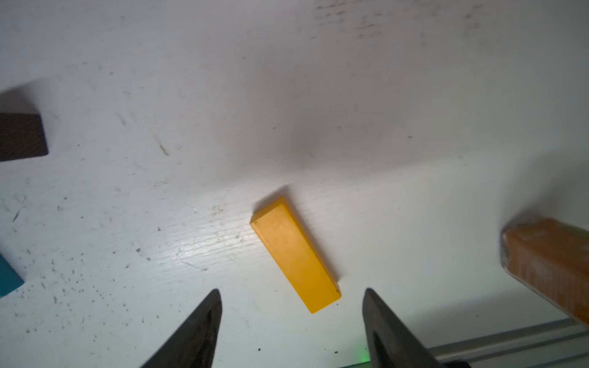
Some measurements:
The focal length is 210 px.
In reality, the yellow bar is 30 mm wide.
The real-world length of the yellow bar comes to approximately 91 mm.
